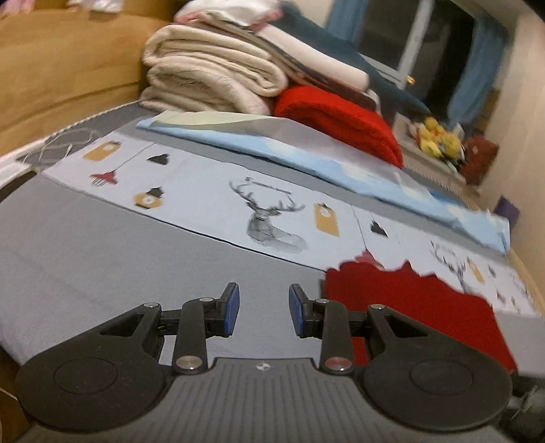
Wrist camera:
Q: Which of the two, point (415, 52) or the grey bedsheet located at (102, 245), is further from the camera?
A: point (415, 52)
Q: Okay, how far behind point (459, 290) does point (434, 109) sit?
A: 50.1 inches
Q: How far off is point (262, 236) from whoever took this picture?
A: 19.8 inches
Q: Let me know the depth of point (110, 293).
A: 11.9 inches
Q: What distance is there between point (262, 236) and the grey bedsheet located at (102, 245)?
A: 11.8 inches
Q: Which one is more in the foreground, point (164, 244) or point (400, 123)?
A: point (164, 244)
